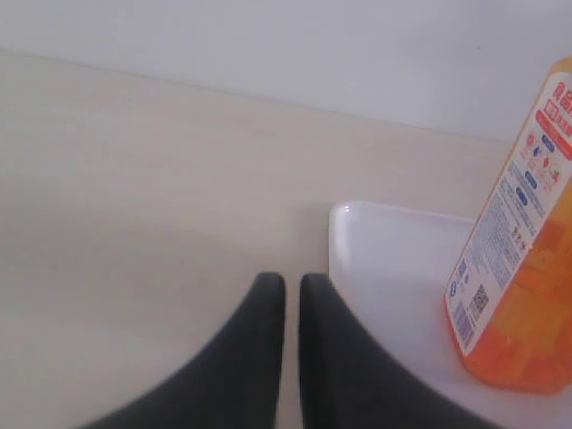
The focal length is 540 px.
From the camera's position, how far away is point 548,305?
1.017 ft

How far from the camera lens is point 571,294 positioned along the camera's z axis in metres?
0.303

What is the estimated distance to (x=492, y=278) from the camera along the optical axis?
33.2 centimetres

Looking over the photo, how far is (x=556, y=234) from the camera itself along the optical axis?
0.931ft

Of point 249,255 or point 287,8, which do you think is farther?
point 287,8

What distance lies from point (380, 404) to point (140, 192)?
16.45 inches

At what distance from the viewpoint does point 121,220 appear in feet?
1.413

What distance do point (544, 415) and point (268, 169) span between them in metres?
0.314

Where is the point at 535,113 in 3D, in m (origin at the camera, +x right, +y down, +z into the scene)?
(0.146, -0.059, 0.310)

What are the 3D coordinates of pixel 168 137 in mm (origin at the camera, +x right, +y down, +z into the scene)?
(-120, -79, 552)

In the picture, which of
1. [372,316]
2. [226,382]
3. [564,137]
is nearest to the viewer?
[226,382]

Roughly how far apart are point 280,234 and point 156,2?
33.5 cm

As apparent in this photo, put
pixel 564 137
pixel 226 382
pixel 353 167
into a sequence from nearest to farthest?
pixel 226 382
pixel 564 137
pixel 353 167

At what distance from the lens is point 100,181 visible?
0.469 meters

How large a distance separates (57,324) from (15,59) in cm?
43.3

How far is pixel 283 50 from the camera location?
63.3 cm

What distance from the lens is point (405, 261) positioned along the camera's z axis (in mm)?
445

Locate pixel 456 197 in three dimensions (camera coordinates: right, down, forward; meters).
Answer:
(0.175, -0.017, 0.549)

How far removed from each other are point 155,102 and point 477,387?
449 mm

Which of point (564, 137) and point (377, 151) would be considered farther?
point (377, 151)

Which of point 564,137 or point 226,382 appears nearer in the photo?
point 226,382

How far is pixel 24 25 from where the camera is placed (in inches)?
25.01

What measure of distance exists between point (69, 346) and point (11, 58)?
0.455 m
